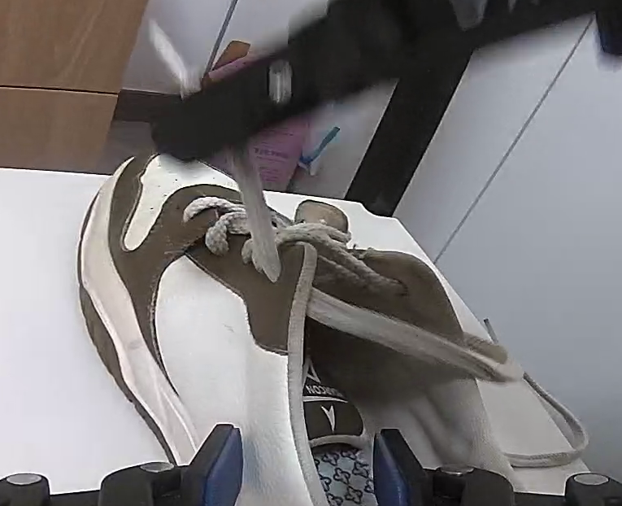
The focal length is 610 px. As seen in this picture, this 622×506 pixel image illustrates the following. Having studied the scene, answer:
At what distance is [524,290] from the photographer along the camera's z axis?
24.53 inches

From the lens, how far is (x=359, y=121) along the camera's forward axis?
841 mm

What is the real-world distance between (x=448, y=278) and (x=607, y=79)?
11.77 inches

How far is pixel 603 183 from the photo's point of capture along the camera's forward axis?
544 millimetres

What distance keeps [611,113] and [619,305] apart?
186mm

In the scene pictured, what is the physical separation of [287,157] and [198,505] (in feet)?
2.700

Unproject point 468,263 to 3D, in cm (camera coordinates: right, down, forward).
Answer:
(18.1, 1.0, 68.7)

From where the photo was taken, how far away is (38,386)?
22.3 centimetres

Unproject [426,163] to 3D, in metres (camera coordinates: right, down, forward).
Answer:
(0.142, -0.112, 0.738)

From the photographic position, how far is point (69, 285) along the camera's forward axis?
272mm

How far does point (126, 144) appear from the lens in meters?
1.147

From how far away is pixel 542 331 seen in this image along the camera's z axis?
60.3cm

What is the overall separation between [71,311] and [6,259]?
45 millimetres

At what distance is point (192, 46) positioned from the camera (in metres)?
1.192

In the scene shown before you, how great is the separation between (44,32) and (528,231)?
1.860ft

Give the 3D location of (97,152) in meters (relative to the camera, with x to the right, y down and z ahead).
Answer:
(-0.270, -0.130, 0.734)

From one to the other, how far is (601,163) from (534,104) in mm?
104

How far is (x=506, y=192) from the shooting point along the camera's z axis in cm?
64.2
